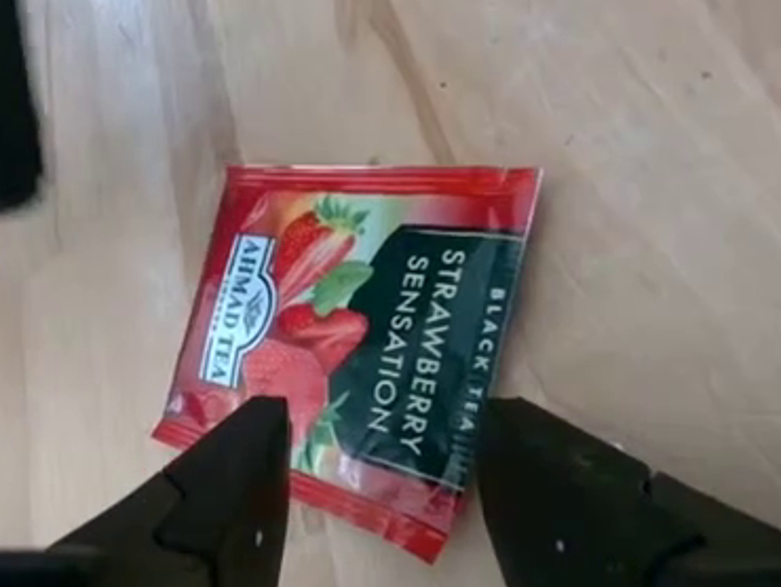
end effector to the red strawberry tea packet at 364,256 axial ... 22 mm.
